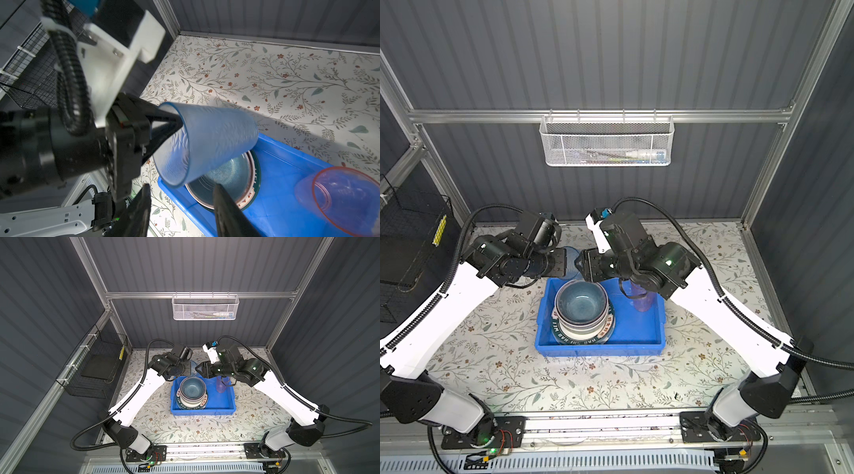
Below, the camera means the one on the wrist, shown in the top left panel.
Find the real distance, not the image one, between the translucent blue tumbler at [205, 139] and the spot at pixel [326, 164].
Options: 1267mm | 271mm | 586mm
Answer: 271mm
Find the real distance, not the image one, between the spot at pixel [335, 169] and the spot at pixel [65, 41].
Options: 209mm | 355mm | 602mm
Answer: 355mm
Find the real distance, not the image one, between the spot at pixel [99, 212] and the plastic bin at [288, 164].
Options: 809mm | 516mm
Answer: 516mm
